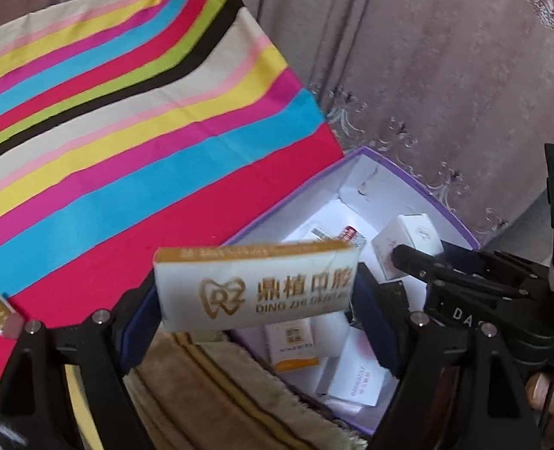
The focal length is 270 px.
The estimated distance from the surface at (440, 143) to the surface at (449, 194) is 0.19 m.
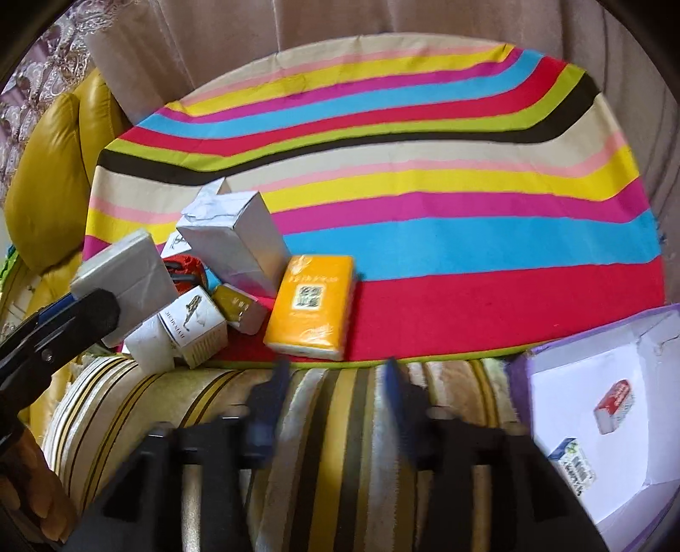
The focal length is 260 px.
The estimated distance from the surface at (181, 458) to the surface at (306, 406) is 0.07 m.
